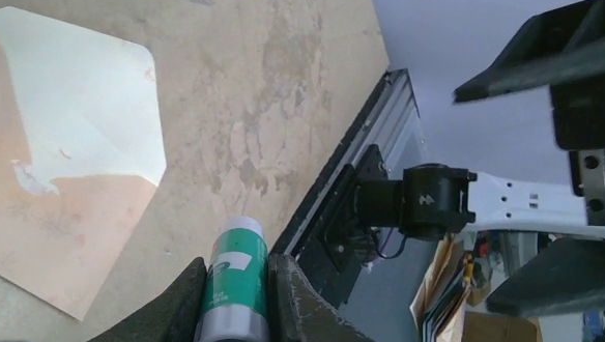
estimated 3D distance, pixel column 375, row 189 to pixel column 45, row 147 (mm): 414
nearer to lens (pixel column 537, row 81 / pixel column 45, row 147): pixel column 537, row 81
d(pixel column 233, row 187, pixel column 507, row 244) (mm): 1276
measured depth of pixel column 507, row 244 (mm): 1455
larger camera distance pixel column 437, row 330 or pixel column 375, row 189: pixel column 437, row 330
